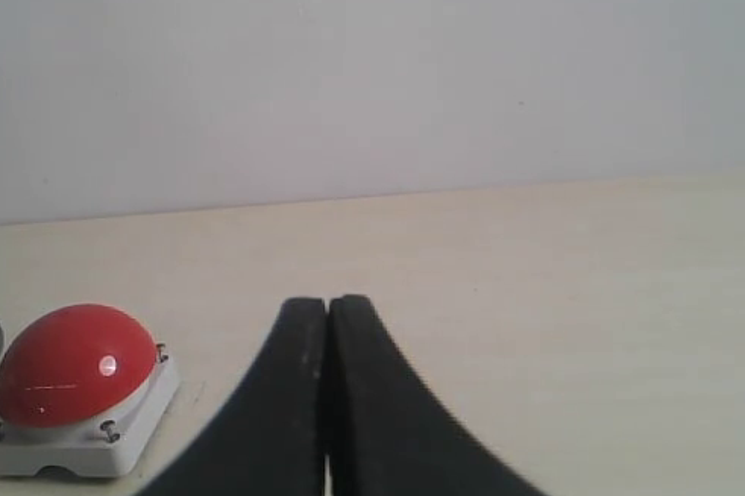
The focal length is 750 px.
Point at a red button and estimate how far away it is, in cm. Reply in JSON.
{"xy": [76, 363], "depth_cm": 41.0}
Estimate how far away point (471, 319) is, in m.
0.505
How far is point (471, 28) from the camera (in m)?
0.642
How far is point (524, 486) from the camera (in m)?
0.069
